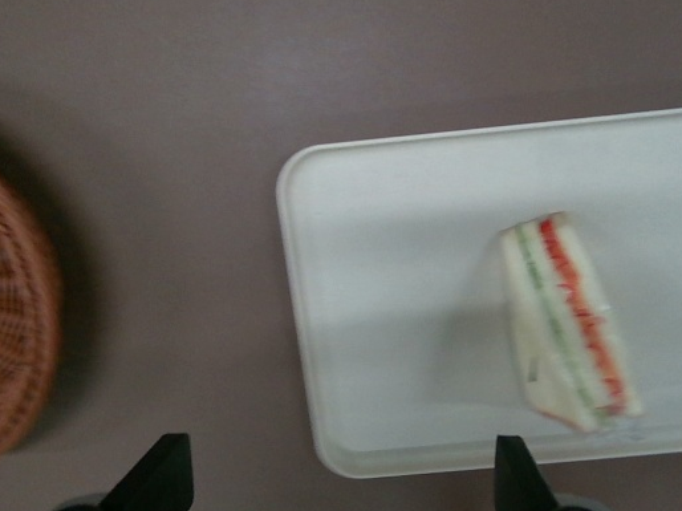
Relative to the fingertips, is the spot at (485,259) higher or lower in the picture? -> higher
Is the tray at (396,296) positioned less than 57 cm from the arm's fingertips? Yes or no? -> yes
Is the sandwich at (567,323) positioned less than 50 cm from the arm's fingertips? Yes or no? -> yes
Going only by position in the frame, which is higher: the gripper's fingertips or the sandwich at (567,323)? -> the sandwich at (567,323)
